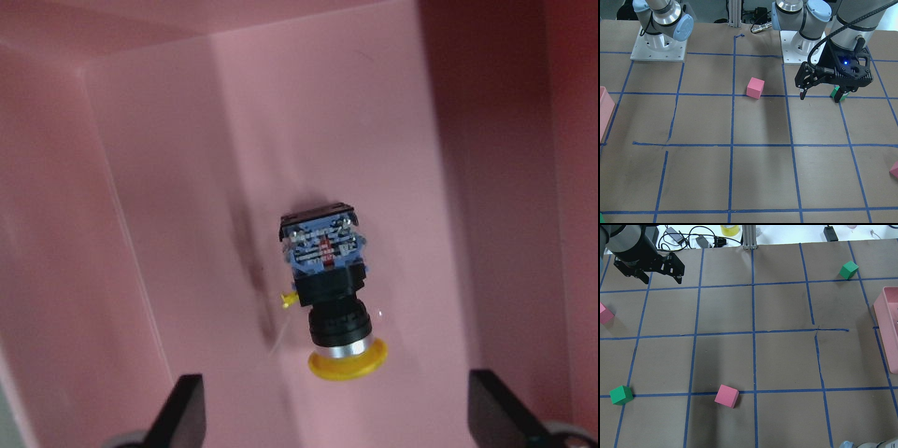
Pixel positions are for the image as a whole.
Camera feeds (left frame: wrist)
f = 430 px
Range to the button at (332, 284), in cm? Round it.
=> Around 19 cm
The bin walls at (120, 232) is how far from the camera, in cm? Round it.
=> Around 20 cm
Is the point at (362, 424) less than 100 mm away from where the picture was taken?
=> No
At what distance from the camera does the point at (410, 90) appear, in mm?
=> Around 206 mm
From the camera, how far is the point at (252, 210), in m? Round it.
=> Around 0.21 m
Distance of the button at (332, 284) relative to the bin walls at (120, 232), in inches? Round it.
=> Around 4 in
